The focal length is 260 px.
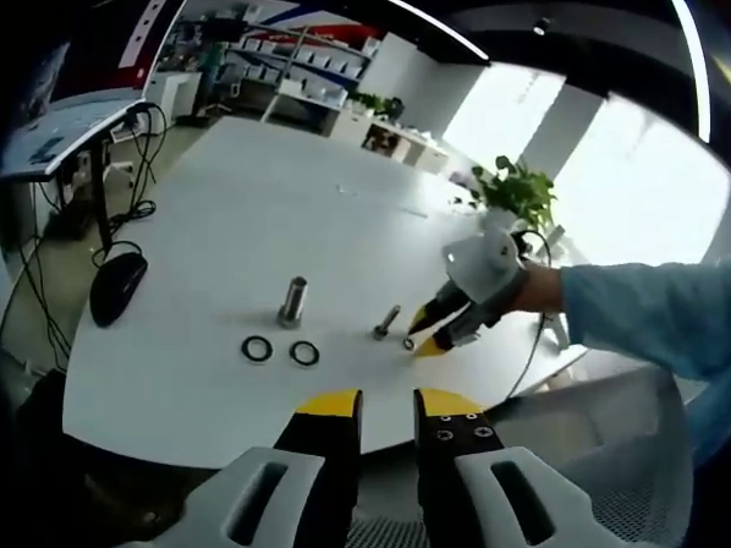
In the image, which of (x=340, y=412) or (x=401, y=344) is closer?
(x=340, y=412)

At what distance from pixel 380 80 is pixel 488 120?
236.4 centimetres

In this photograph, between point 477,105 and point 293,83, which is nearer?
point 293,83

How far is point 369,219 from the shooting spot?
0.608 metres

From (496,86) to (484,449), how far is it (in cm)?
483.5

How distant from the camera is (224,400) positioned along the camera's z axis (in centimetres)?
20.6

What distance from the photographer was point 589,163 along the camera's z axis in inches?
76.57

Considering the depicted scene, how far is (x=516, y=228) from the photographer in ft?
3.331

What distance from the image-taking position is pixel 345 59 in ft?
12.564

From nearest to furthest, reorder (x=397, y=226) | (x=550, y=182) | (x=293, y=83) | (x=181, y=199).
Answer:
1. (x=181, y=199)
2. (x=397, y=226)
3. (x=550, y=182)
4. (x=293, y=83)

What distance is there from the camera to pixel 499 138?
10.583ft

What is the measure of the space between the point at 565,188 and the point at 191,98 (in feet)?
16.962

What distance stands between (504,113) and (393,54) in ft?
8.655

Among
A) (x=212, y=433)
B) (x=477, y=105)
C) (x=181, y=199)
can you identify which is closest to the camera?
(x=212, y=433)

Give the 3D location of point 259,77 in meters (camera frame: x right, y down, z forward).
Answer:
(-2.114, -3.779, 3.646)

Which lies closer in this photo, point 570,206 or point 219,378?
point 219,378

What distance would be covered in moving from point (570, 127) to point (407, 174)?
2.857m

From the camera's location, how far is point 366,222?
0.590 m

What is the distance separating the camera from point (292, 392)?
245 millimetres

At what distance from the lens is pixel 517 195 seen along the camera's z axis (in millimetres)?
905

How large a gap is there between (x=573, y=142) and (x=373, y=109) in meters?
2.717

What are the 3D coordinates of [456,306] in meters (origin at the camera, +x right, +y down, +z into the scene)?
(0.119, 0.043, 0.325)

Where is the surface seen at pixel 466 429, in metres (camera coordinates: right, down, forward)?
(0.035, 0.055, 0.074)
